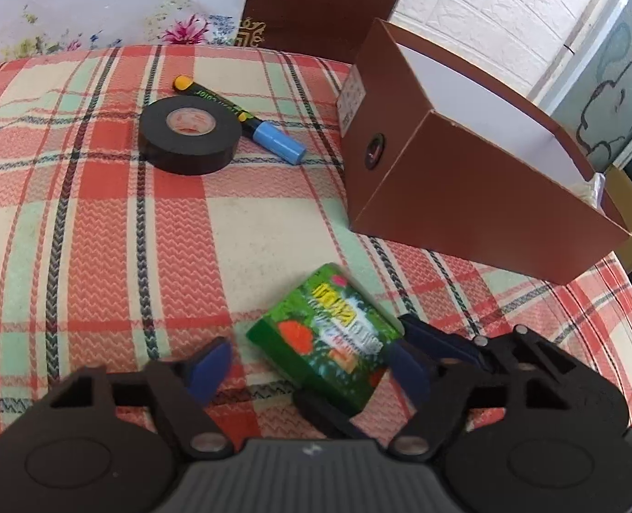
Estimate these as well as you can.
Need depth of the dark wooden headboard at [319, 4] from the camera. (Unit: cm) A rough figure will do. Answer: around 34 cm
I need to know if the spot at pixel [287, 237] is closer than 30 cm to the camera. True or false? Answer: true
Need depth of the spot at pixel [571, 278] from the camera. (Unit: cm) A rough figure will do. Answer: around 28 cm
